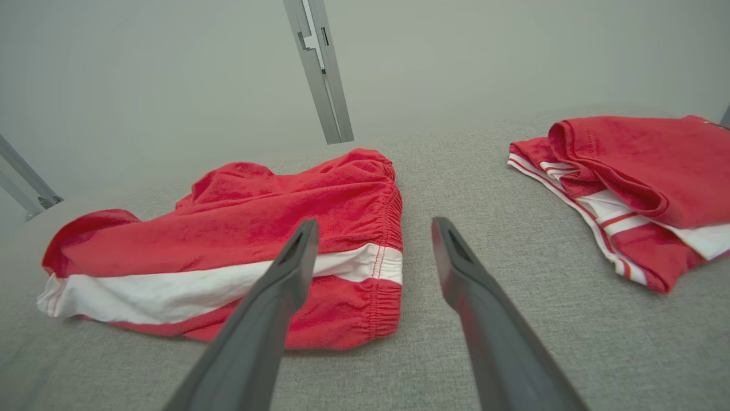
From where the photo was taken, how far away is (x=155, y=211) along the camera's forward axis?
1.176 ft

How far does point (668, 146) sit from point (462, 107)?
0.49m

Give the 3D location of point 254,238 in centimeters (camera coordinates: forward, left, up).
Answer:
(21.9, 8.3, -2.7)

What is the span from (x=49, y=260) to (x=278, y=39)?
22.36 inches

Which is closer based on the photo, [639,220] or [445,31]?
[639,220]

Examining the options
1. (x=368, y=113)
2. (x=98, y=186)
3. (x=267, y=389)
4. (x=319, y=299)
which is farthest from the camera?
(x=98, y=186)

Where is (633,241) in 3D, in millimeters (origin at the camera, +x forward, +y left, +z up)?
(178, -177, -25)

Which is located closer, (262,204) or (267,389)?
(267,389)

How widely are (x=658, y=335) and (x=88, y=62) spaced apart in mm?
1069

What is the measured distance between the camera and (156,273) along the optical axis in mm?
197

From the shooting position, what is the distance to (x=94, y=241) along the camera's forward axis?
238mm

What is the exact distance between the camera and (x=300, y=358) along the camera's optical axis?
17.5cm

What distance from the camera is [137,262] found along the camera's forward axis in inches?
8.19

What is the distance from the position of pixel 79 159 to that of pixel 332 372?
3.629ft

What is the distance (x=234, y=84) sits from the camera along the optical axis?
67.6 cm

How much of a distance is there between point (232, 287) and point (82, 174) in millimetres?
1073

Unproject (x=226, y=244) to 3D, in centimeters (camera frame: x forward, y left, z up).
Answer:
(22.1, 10.7, -3.2)

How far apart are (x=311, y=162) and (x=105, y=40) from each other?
66.5 centimetres

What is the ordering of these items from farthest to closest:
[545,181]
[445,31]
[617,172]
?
[445,31] > [545,181] > [617,172]

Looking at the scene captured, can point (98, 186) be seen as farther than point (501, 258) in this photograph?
Yes

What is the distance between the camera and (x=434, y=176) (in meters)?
0.30

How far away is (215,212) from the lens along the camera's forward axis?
8.98 inches

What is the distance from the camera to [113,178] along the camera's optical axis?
87.0cm
